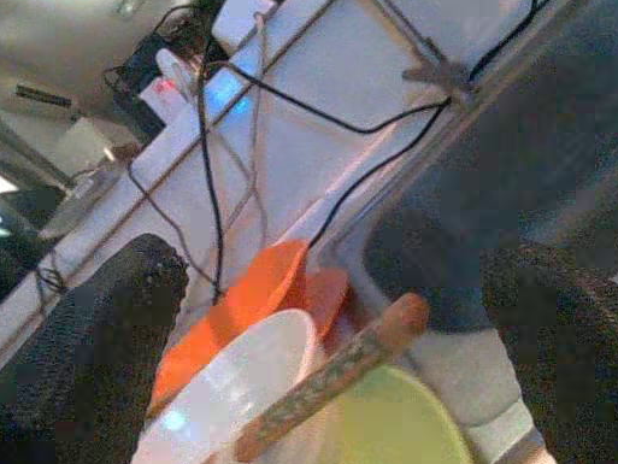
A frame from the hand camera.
**Question:** How far back from the lens is pixel 401,391? In mm, please. Roughly is fine.
**Answer:** 220 mm

**Question:** How long would a straight line from pixel 401,391 to pixel 572,401 be? In mm, please. Roughly is fine.
**Answer:** 153 mm

**Question:** In this image, which is closer: pixel 572,401 or pixel 112,98?
**Answer:** pixel 572,401

**Question:** Compute the depth of pixel 366,252 in camera coordinates. In mm, please. Roughly is fine.
**Answer:** 491 mm

**Question:** What's the as-the-crow-flies distance from pixel 501,313 to pixel 68,227? In mm, please. Roughly is fine.
**Answer:** 580 mm

**Question:** Pixel 501,313 closer than 42 mm to the lens?
**Answer:** no

